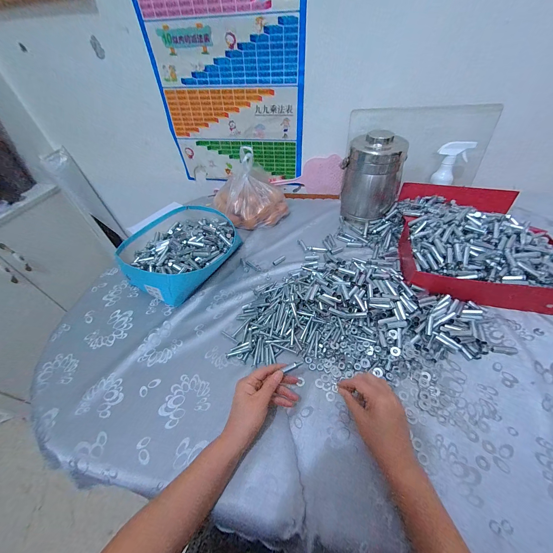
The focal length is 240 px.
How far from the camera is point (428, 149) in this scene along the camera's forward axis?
2.486ft

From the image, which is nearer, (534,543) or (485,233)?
(534,543)

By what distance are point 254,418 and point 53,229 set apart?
50.42 inches

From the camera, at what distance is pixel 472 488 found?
0.32 metres

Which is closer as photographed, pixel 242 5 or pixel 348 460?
pixel 348 460

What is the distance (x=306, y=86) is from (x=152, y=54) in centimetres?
46.8

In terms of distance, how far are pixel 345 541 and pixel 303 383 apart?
0.649ft

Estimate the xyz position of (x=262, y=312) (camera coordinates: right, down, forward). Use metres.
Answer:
(-0.031, 0.079, 0.526)

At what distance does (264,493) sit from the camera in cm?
33.7

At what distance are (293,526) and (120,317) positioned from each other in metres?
0.52

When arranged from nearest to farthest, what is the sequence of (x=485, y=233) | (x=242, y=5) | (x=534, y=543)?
(x=534, y=543) < (x=485, y=233) < (x=242, y=5)

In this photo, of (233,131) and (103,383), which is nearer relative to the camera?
(103,383)

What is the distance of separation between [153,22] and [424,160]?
88.2 cm

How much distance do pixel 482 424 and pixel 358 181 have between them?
1.966 feet

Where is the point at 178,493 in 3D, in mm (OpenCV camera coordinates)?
(-126, 279, 306)

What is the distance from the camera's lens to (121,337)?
1.743 ft

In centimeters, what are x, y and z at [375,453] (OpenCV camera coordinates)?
(12.9, 23.0, 31.0)

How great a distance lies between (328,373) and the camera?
44.0 centimetres

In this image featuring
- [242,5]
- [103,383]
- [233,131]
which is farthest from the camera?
[233,131]

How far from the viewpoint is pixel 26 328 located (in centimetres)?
107.8

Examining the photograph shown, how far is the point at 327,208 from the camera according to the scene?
2.700 ft

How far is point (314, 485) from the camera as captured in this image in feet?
1.10

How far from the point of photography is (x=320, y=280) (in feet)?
1.82
